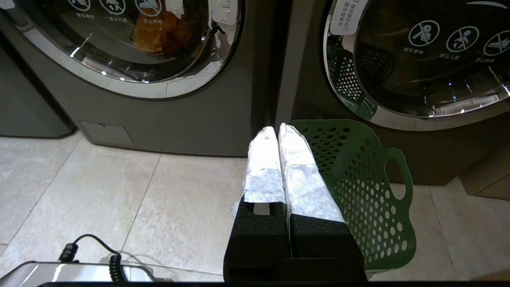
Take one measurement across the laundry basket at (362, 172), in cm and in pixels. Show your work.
Actual span ≈ 38.2 cm
Edge pixels: (335, 119), (409, 261)
Apparent span = √((409 - 335)² + (261 - 119)²) = 160 px
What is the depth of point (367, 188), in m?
0.725
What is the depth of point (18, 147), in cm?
102.7
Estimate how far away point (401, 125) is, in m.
0.693
